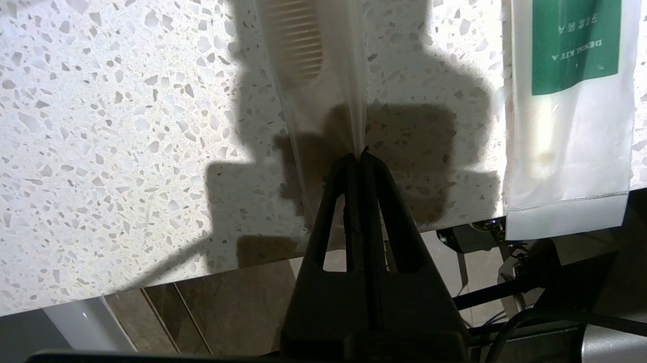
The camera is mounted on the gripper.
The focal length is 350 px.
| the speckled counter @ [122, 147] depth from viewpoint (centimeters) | 13.5 |
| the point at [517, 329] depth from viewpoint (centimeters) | 17.9 |
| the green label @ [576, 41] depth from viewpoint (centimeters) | 10.0 |
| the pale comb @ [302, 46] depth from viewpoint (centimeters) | 11.6 |
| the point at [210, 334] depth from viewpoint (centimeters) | 65.9 |
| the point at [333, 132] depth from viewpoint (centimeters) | 12.7 |
